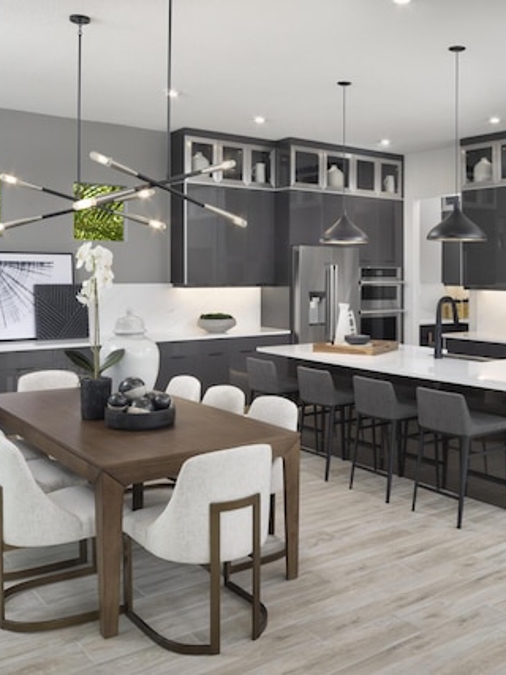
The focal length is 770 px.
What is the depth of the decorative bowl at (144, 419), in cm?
388.1
